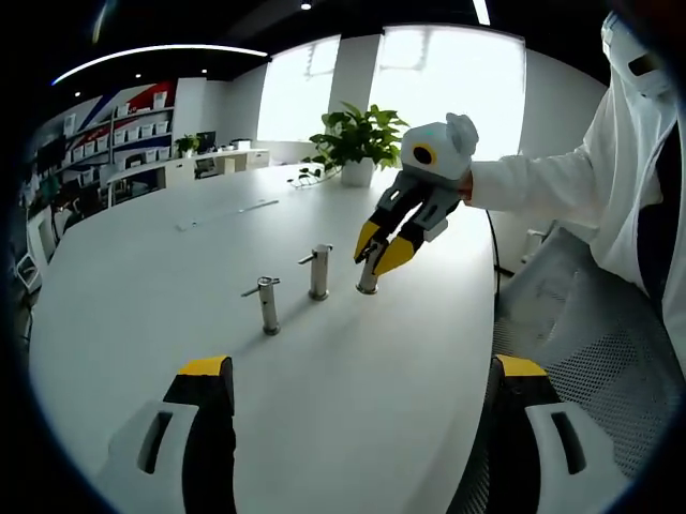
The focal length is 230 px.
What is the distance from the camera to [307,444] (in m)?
0.122

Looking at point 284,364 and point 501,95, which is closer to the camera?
point 284,364

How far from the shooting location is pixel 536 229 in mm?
1776

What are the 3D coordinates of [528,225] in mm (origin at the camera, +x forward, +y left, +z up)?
(1819, -1748, 369)

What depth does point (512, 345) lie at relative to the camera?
9.08 inches

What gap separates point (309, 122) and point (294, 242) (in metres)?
3.202

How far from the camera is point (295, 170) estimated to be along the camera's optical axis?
1.111m

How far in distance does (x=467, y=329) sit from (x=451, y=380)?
88mm

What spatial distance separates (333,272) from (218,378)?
0.258 m

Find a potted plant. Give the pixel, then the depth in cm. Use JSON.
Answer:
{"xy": [358, 135], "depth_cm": 78.5}

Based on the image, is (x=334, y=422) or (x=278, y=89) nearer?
(x=334, y=422)

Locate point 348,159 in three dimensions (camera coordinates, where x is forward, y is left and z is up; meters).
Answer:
(0.782, 0.033, 0.380)

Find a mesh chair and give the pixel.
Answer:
(599, 365)

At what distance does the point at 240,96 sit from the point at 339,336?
516.5cm

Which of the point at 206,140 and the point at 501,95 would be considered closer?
the point at 501,95

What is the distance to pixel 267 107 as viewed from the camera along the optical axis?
121.42 inches

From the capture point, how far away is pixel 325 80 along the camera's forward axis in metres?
2.416

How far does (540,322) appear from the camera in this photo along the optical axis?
215mm

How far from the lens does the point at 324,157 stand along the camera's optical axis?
0.784 m
